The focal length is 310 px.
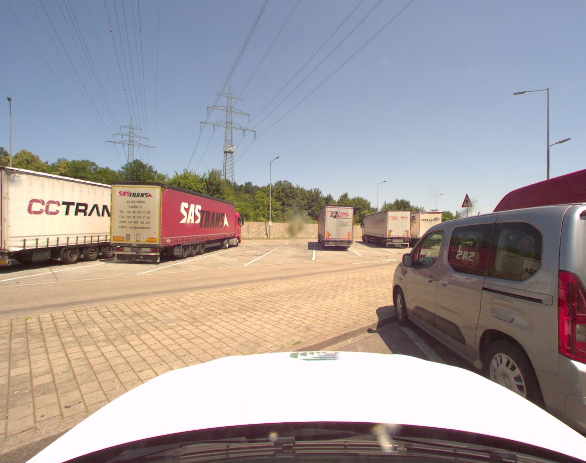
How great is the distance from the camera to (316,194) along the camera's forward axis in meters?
62.0

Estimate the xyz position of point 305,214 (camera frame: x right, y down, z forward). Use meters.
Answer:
(2.62, -3.20, 58.43)

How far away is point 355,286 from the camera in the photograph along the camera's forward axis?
8.20m

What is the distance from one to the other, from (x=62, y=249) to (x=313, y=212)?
4757 centimetres

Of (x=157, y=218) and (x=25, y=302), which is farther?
(x=157, y=218)

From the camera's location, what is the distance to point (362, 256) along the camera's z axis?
22066 millimetres

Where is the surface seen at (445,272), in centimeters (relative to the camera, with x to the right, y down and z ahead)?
(181, 47, 350)

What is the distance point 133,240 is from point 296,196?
143ft

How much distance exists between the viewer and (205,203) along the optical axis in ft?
69.9

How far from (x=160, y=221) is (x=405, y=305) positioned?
13388mm

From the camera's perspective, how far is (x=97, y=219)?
16.9 meters

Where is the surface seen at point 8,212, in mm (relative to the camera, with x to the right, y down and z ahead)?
(-10717, -688, 12226)

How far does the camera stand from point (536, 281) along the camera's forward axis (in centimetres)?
211

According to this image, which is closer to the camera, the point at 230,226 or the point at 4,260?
the point at 4,260

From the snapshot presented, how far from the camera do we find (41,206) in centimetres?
1357

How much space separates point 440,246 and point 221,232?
22644 mm

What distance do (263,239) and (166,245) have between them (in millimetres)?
30676

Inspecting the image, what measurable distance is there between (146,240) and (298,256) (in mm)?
9518

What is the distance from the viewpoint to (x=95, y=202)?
1671cm

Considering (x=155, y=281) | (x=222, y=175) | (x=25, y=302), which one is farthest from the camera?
(x=222, y=175)

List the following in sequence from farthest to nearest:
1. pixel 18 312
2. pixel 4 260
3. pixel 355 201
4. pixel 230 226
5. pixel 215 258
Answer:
pixel 355 201 → pixel 230 226 → pixel 215 258 → pixel 4 260 → pixel 18 312

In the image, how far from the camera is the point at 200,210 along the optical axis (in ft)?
66.9

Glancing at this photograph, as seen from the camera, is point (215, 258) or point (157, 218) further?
point (215, 258)
